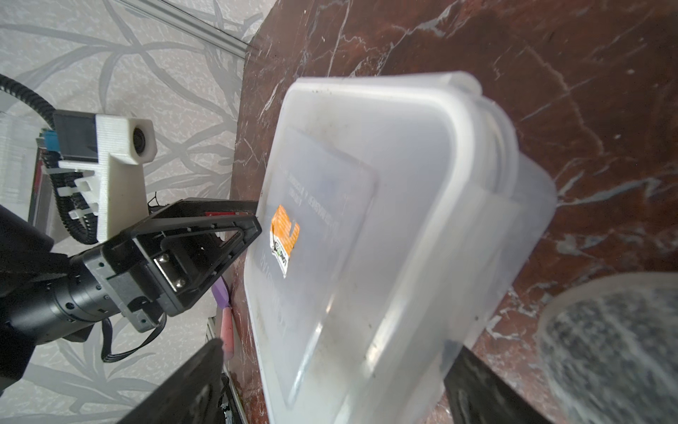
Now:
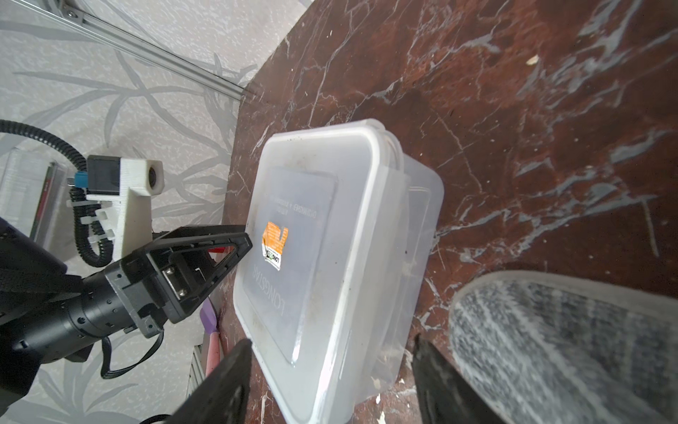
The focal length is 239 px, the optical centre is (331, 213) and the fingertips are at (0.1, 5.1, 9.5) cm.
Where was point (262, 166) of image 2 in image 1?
[280, 126]
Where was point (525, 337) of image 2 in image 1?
out of view
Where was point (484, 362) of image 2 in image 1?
[608, 404]
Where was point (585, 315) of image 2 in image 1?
out of view
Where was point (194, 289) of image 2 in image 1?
[193, 279]
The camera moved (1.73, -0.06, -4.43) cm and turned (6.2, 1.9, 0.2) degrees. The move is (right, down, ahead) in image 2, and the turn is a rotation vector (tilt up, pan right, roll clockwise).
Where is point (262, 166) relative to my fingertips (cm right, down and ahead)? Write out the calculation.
Match in image 1: (280, 126)
Lens distortion: small, but non-square pixels can throw off triangulation
Depth by eye ≈ 24.5 cm
Right of the camera ≈ -7.1 cm
Down from the camera ≈ -4.5 cm
Offset = (right, down, depth) - fingertips = (-7.1, -4.5, 24.5) - (0.1, 5.1, 9.5) = (-7.2, -9.6, 15.0) cm
If I closed now, would that point be between the fingertips? no
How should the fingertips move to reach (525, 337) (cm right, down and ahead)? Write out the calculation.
Match in image 1: out of view, so can't triangulate
Depth by eye ≈ 11.0 cm
Right of the camera ≈ 9.0 cm
Down from the camera ≈ 5.4 cm
Offset = (right, down, depth) - fingertips = (9.0, 5.4, 11.0) - (0.1, 5.1, 9.5) = (8.9, 0.3, 1.5) cm
If I closed now, would that point be between the fingertips? no
